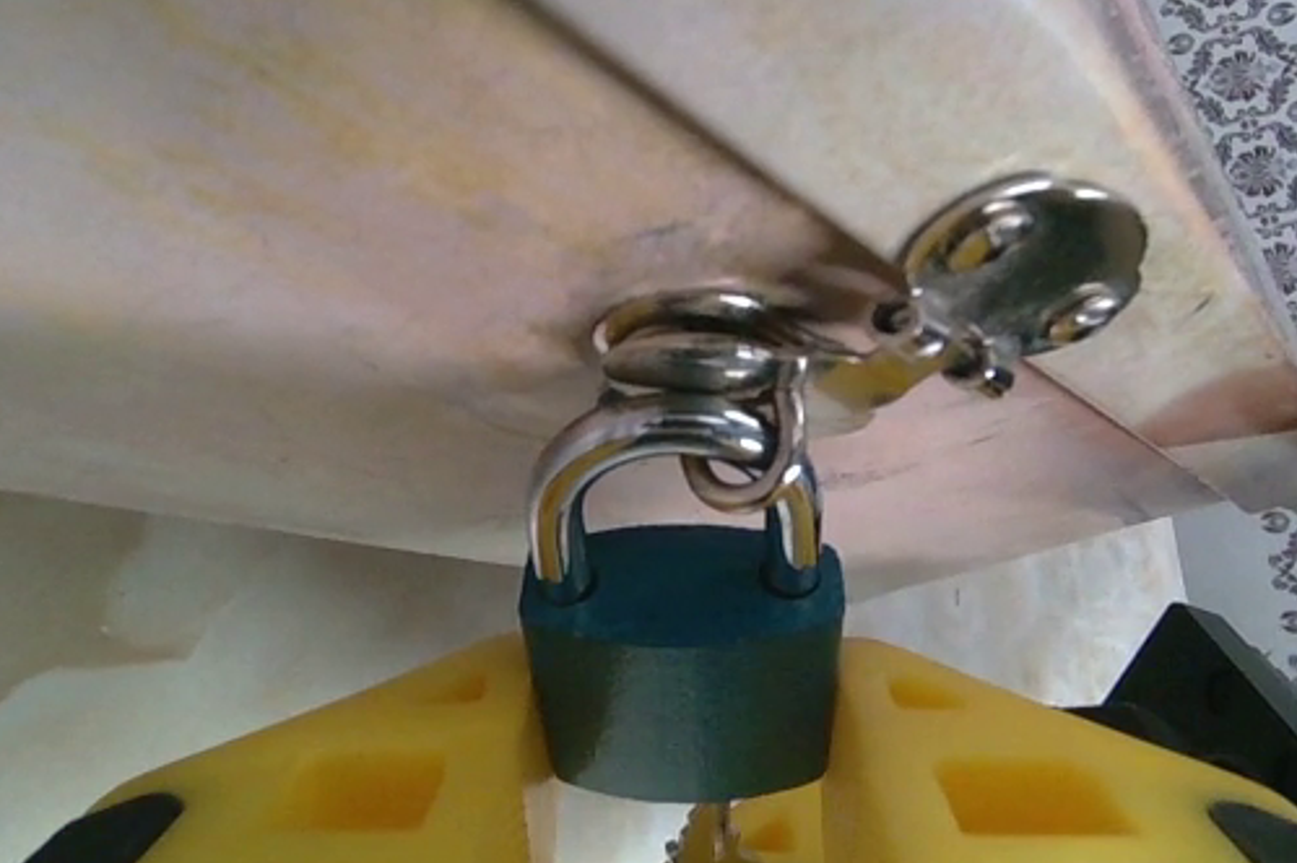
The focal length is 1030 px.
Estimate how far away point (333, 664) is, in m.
0.14
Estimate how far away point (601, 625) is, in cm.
8.0
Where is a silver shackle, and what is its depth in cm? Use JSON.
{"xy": [627, 430], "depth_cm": 7.6}
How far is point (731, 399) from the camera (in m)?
0.07
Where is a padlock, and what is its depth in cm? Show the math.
Location: (679, 640)
Edge pixels: (521, 599), (843, 599)
Size in the image = 843 - 521 = 322 px
True size: about 2.6 cm
Distance from the camera = focal length * true size / size in the image = 1030 * 2.6 / 322 = 8.3 cm
